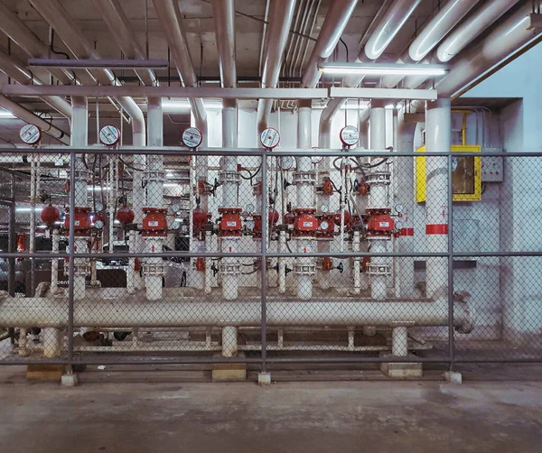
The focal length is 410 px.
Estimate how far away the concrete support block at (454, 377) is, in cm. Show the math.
Opposite edges: (444, 377), (462, 377)
True size ≈ 19.2 cm
Size in pixels = 462 − 444 = 18 px
Depth = focal length × true size ÷ size in pixels = 410 × 19.2 ÷ 18 = 437.3 cm
